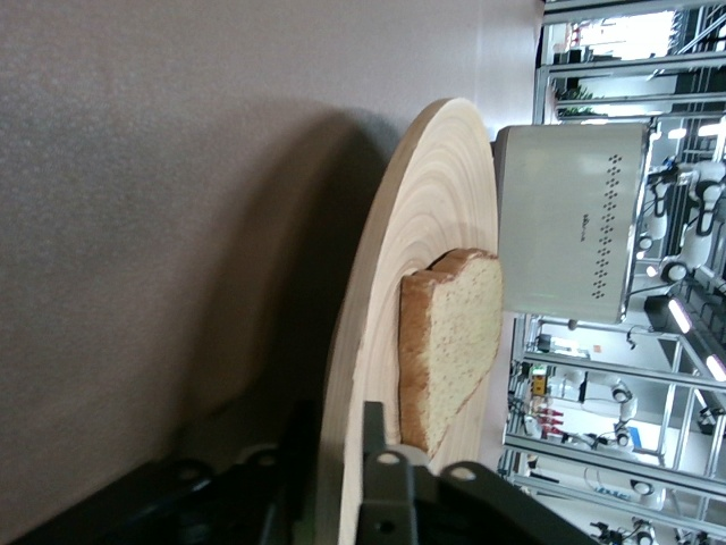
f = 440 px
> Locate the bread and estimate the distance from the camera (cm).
454,342, 27.7 centimeters
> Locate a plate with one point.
427,249
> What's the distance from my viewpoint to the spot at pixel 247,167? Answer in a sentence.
The distance between the lens and the spot at pixel 247,167 is 13.4 centimeters.
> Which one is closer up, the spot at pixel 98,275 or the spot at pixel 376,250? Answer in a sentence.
The spot at pixel 98,275 and the spot at pixel 376,250 differ in depth, and the closer of them is the spot at pixel 98,275.
